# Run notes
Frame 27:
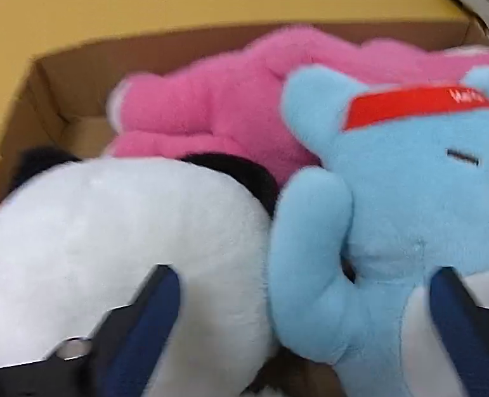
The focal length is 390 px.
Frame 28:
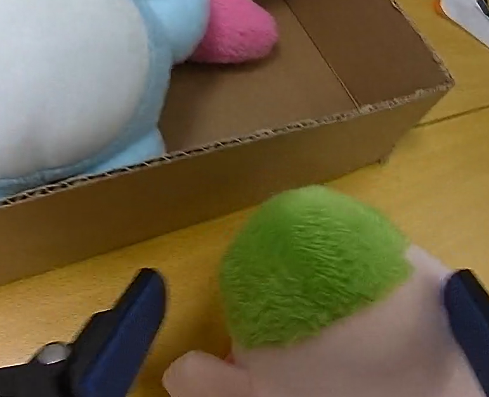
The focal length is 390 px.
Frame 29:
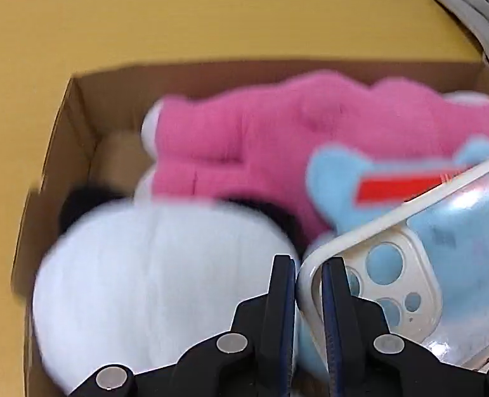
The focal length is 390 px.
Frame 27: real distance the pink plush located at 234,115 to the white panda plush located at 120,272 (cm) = 14.1
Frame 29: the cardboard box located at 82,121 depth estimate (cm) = 33.6
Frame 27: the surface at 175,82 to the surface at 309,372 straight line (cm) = 21.9
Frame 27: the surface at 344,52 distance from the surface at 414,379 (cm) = 19.1
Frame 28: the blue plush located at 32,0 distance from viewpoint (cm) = 10.2
